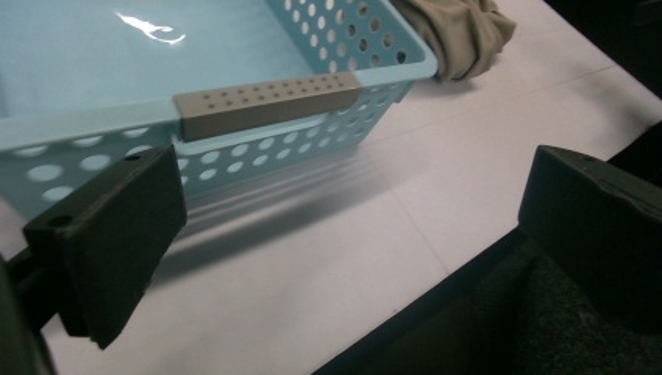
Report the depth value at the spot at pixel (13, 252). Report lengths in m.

I'd estimate 0.143m.

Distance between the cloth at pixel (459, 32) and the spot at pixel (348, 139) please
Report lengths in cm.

About 15.4cm apart.

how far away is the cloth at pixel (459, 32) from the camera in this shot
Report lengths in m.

0.289m, roughly.

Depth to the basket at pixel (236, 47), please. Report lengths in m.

Depth: 0.259m.

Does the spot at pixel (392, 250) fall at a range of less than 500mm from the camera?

yes

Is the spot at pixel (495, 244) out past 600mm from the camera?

no

